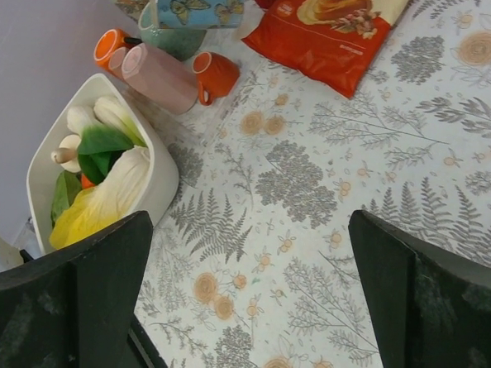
Input: If the pink cup near 159,77 were slid straight up to the top edge of the photo, would it still be in the right half?
Output: no
Input: Could the gripper sweep through the whole left half of the photo and hit the pink cup near 159,77?
Output: yes
